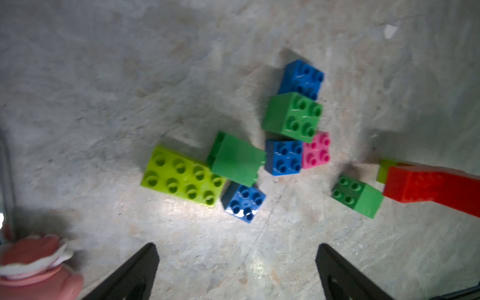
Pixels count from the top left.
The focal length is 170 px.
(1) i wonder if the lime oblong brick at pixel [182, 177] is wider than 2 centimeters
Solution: Yes.
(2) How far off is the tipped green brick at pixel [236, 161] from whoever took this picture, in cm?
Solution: About 13.6 centimeters.
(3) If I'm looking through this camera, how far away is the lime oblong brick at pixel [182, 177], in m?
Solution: About 0.138 meters.
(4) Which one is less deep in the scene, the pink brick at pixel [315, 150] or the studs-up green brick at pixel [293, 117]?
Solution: The studs-up green brick.
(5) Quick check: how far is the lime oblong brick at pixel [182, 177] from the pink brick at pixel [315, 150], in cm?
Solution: About 13.2 centimeters.
